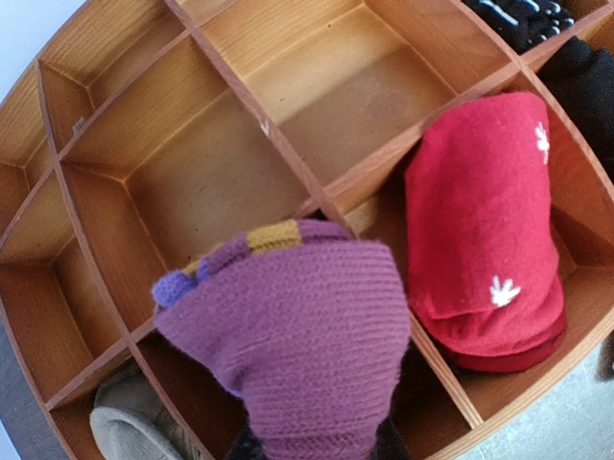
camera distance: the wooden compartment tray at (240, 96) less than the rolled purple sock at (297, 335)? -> No
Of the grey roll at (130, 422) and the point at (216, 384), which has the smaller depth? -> The grey roll at (130, 422)
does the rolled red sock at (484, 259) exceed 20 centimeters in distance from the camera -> No
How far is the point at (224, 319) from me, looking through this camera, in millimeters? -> 62 millimeters
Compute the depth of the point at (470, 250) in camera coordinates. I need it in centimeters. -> 8.2 centimeters
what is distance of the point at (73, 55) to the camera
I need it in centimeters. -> 13.6 centimeters
